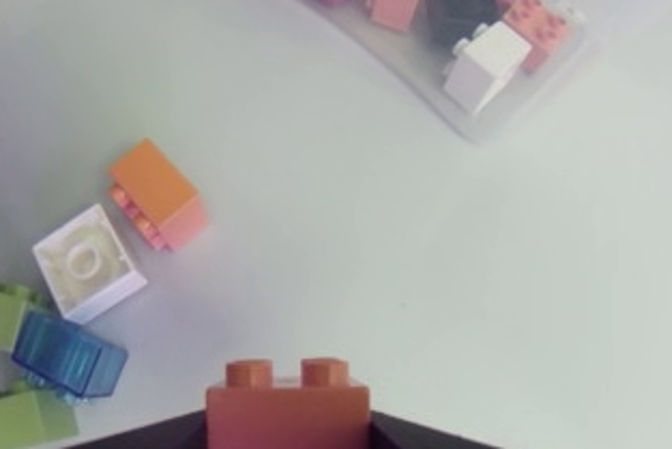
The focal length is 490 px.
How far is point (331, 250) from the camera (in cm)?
19.2
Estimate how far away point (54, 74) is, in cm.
20.3
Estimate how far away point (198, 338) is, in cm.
18.3
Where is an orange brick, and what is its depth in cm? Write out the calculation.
Pixel: (284, 424)
Edge pixels: (207, 421), (370, 421)
Apparent size = 370 - 207 = 163 px
Real size ≈ 3.2 cm
Depth = focal length × real size / apparent size = 490 × 3.2 / 163 = 9.6 cm
